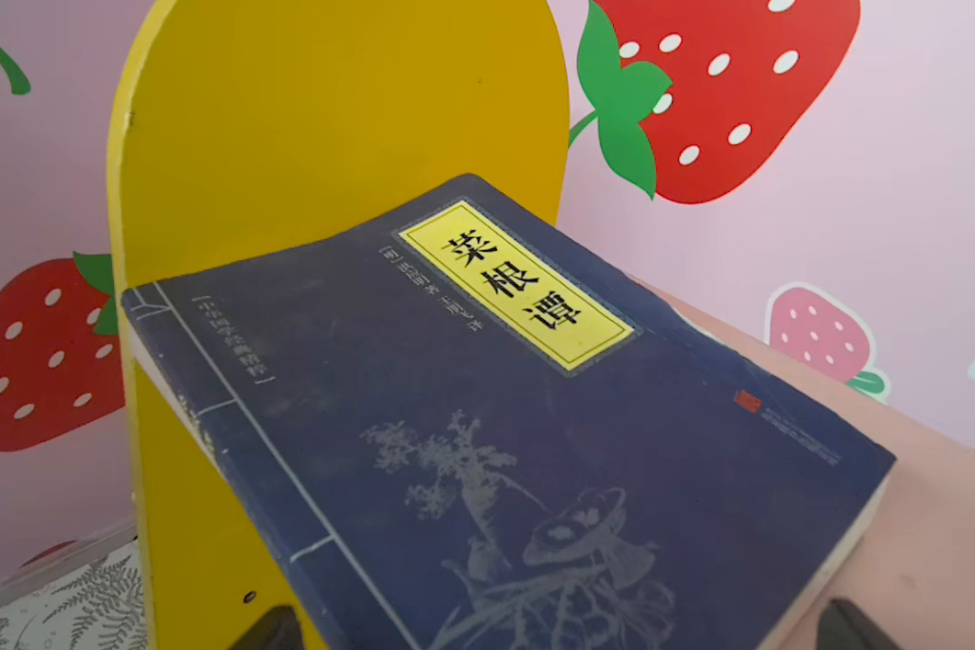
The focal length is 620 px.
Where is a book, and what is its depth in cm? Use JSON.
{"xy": [554, 507], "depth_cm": 14.3}
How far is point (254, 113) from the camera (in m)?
0.194
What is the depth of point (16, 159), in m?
0.482
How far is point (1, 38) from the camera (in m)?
0.451
